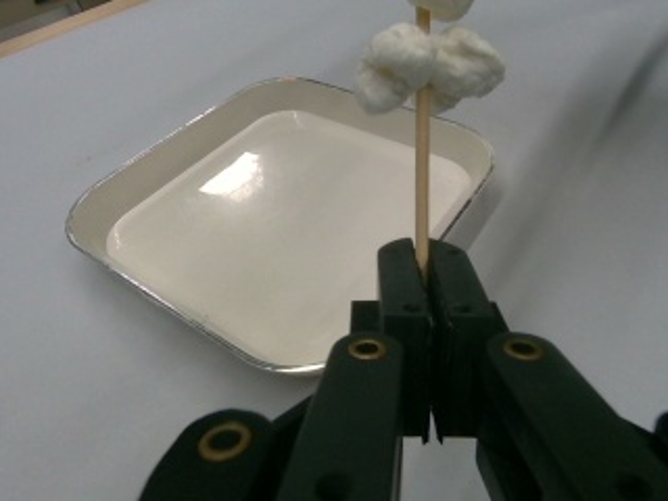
distance from camera to point (635, 120)	240 mm
camera-to-shallow white rectangular tray @ (138, 199) distance	227 mm
3D dist the shallow white rectangular tray @ (138, 199) to point (654, 40)	348 mm
point (654, 40) distance to camera	297 mm
less depth (point (266, 320) vs point (406, 32))	Point (406, 32)
straight-line distance point (635, 120) to point (266, 320)	228 mm
point (562, 264) depth value	179 mm
depth to point (506, 216)	201 mm
